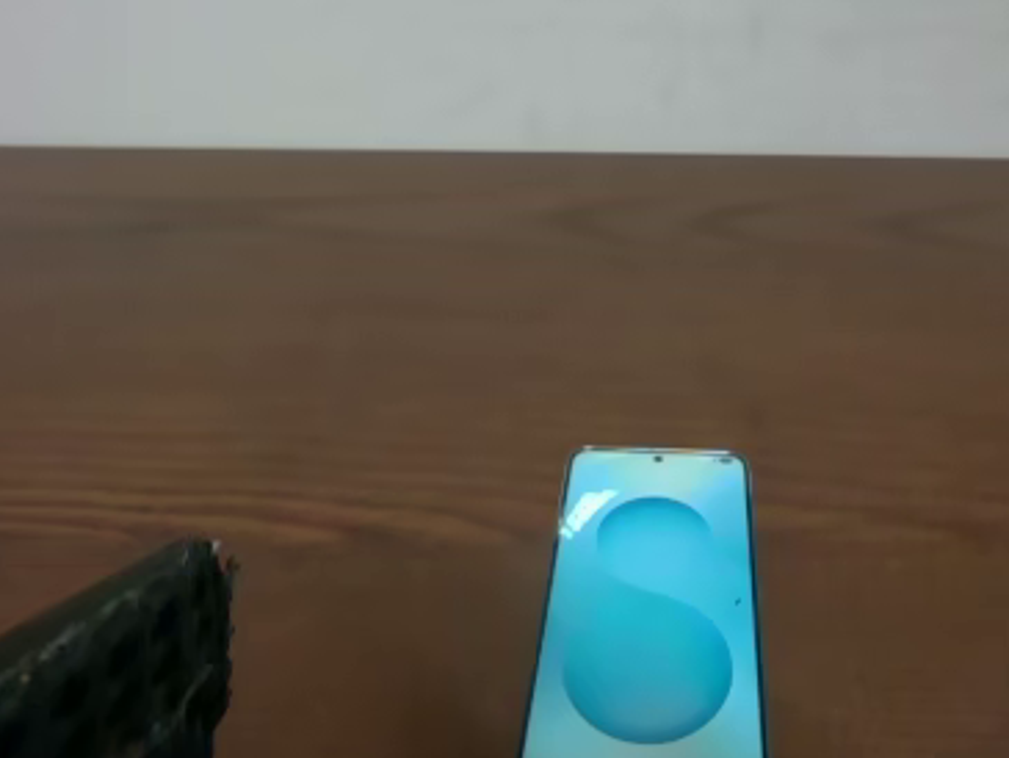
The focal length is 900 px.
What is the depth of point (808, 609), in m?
0.297
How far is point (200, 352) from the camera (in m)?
0.412
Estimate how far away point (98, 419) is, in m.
0.370
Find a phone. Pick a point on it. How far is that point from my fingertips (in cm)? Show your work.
Where the fingertips would meet: pixel (623, 597), depth ≈ 9.5 cm
Phone: pixel (645, 676), depth ≈ 26.5 cm
Ahead = object depth − fingertip depth = 26.5 − 9.5 = 17.0 cm
Right of the fingertips ≈ 0.5 cm
Down from the fingertips ≈ 8.4 cm
Distance = √(ahead² + right² + down²) = √(17.0² + 0.5² + 8.4²) = 19.0 cm
